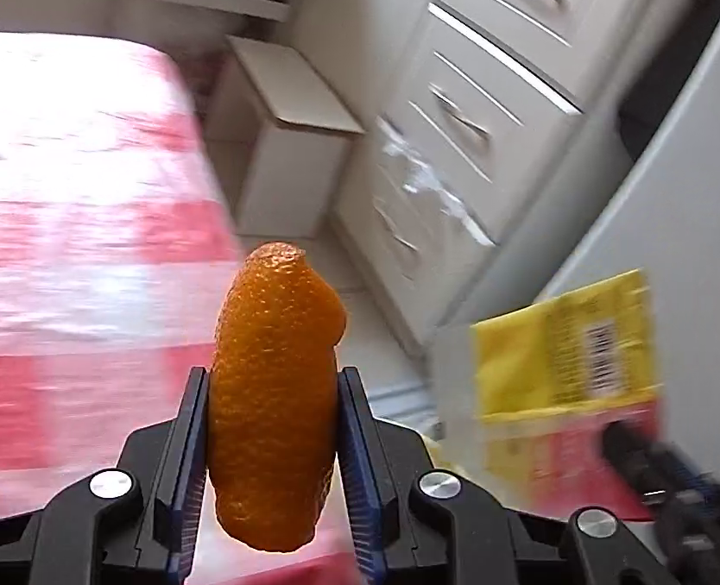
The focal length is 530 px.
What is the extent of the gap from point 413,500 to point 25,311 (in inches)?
8.33

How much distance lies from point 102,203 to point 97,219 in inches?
0.62

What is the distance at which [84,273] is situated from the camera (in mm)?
244

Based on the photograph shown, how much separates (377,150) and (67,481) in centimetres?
81.1

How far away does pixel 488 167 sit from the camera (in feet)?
2.361

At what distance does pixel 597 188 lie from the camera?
0.706 meters

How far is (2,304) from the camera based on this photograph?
0.685 feet

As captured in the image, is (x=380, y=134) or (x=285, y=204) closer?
(x=380, y=134)

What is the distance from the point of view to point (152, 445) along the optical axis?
0.291 feet

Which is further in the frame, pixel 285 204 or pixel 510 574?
pixel 285 204

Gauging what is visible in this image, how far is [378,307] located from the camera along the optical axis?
999mm

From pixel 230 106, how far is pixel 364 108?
1.075 ft

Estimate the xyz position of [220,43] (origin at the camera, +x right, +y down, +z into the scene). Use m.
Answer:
(-0.313, -0.585, 1.116)

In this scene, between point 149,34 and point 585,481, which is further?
point 149,34

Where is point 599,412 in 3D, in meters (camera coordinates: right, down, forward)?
(0.097, 0.048, 0.193)

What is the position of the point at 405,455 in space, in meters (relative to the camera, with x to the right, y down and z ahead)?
(0.009, 0.030, 0.095)

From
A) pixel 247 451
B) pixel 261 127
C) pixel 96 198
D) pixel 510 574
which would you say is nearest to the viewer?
pixel 510 574

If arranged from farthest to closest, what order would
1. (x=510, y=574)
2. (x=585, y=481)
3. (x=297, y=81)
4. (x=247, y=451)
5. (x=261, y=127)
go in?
(x=297, y=81)
(x=261, y=127)
(x=585, y=481)
(x=247, y=451)
(x=510, y=574)

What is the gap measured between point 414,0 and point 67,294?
792mm

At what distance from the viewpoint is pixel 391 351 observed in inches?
37.09

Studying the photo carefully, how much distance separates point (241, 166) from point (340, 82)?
292mm

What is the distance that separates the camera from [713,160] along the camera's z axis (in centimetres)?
35.0

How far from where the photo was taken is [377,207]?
0.919 m
